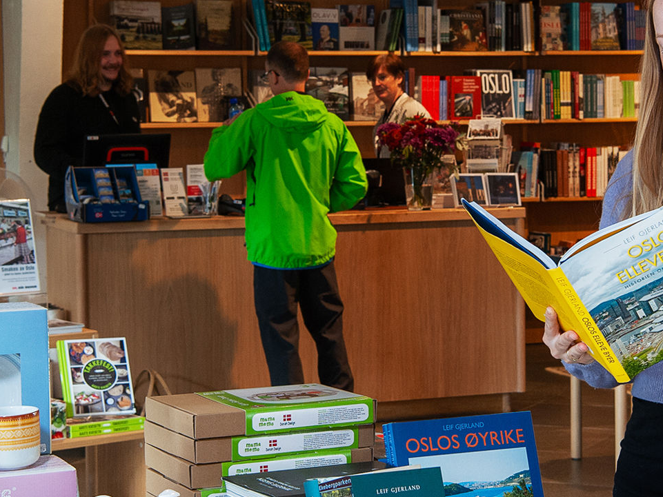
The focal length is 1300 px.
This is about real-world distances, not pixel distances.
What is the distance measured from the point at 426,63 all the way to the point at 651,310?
24.4ft

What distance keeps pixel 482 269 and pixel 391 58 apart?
1811 millimetres

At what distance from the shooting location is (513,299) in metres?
6.72

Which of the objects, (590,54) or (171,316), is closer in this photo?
(171,316)

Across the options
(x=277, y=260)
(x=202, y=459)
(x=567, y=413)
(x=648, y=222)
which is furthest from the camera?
(x=567, y=413)

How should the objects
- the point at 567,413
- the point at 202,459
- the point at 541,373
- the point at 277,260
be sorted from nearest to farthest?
the point at 202,459 < the point at 277,260 < the point at 567,413 < the point at 541,373

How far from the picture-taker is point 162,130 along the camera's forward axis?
8377 mm

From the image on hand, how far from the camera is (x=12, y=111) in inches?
303

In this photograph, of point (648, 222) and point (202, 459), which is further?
point (202, 459)

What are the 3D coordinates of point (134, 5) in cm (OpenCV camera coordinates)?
(-119, -148, 811)

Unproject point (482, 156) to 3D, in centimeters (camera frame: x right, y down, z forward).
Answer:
(85, -51, 727)

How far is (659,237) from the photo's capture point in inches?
64.0

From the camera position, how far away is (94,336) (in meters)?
4.63

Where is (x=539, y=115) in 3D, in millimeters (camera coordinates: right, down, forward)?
(1425, -917, 8888)

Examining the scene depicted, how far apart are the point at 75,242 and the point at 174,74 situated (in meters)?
2.59

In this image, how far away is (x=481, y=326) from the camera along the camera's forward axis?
6.74m

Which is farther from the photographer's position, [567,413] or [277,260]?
[567,413]

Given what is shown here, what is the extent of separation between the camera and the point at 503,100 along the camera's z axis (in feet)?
28.8

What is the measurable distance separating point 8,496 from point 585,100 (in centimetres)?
763

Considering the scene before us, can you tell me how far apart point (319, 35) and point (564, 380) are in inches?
108

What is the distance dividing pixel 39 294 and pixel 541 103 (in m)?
4.84

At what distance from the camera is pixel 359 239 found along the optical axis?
6.56m

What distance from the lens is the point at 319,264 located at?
5.99 meters
